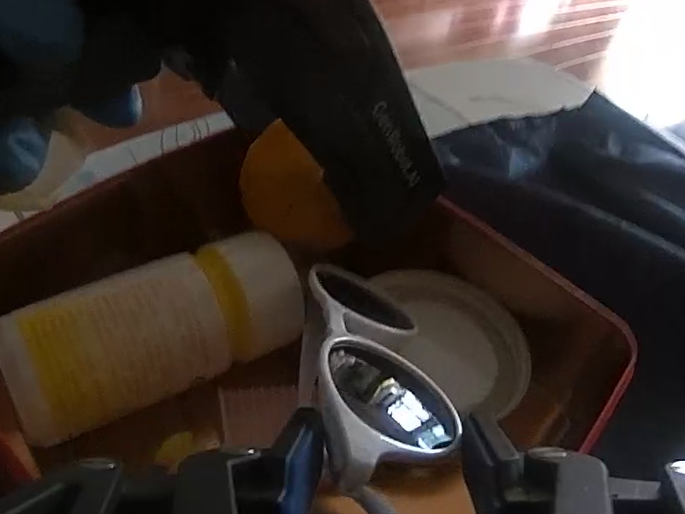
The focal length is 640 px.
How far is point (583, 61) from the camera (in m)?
2.831
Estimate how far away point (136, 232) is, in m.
0.238
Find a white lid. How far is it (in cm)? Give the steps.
Location: (467, 334)
Endpoints: (391, 271), (522, 398)
Apparent size = √((522 - 391)² + (398 - 271)²) = 182 px
Real size ≈ 7.5 cm
Distance = focal length · real size / apparent size = 640 · 7.5 / 182 = 26.4 cm
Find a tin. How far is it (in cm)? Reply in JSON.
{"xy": [612, 351], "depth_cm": 24.0}
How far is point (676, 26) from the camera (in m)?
3.641
